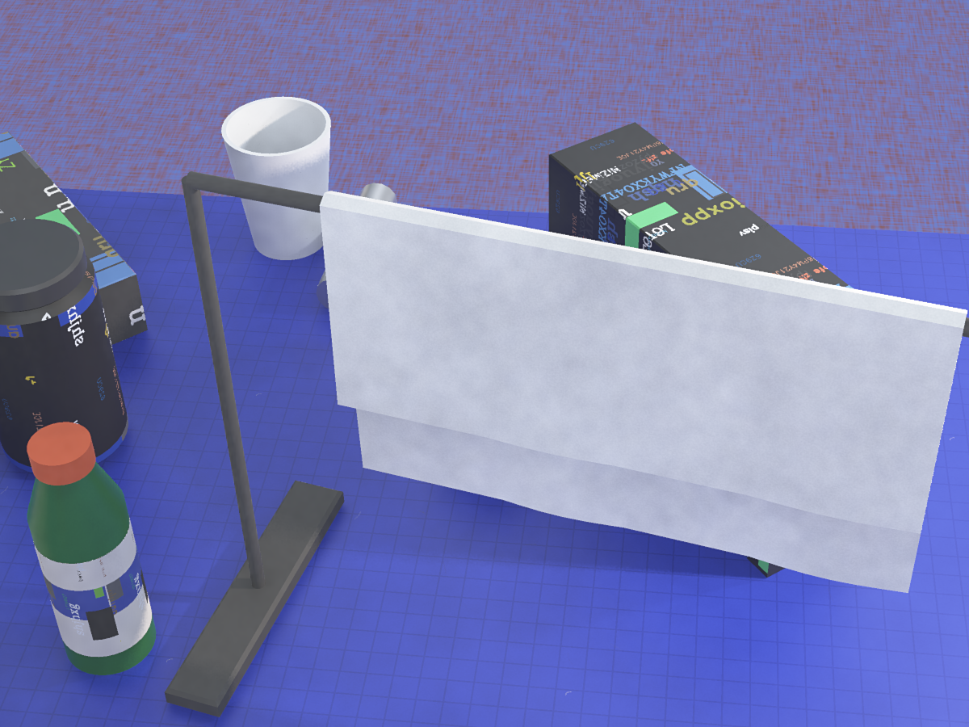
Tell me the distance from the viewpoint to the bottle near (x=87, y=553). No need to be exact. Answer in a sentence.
It's roughly 81 centimetres from the lens.
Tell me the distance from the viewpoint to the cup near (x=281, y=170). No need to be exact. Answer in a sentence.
It's roughly 107 centimetres from the lens.
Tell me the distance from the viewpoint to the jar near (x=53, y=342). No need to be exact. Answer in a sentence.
It's roughly 91 centimetres from the lens.
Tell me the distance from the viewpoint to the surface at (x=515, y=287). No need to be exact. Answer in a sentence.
It's roughly 69 centimetres from the lens.
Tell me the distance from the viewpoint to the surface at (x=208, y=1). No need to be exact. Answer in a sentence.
It's roughly 290 centimetres from the lens.
